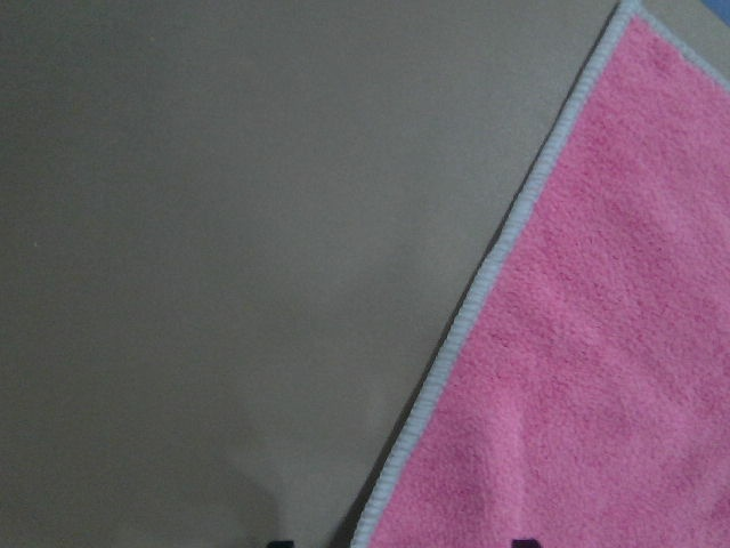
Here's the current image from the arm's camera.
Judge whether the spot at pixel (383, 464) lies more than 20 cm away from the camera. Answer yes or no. no
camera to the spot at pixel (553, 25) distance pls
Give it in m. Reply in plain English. The distance from the camera to the spot at pixel (553, 25) is 0.19 m.
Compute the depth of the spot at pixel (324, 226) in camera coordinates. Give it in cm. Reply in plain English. Looking through the camera, the spot at pixel (324, 226) is about 17 cm away.
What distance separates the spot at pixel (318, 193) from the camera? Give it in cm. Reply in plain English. The spot at pixel (318, 193) sits 17 cm from the camera.
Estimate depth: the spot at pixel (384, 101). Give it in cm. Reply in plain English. Looking through the camera, the spot at pixel (384, 101) is about 18 cm away.
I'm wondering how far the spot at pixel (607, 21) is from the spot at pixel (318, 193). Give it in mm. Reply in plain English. The spot at pixel (318, 193) and the spot at pixel (607, 21) are 131 mm apart.
